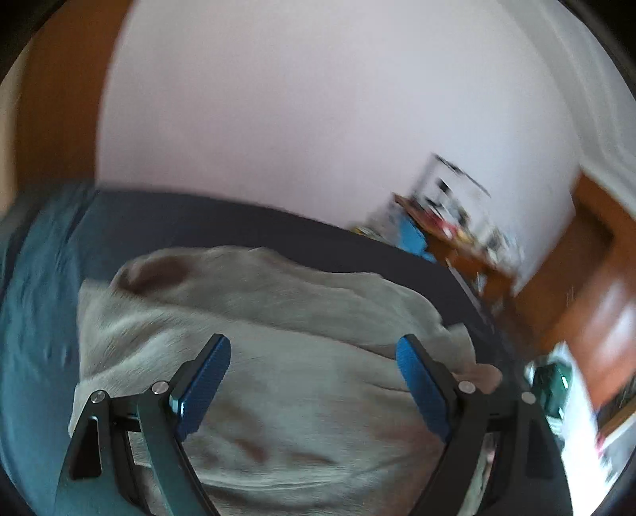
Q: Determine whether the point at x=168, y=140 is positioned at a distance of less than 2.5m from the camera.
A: yes
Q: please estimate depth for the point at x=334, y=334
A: 299mm
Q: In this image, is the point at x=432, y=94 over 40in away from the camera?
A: yes
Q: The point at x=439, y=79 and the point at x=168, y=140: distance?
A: 1826mm
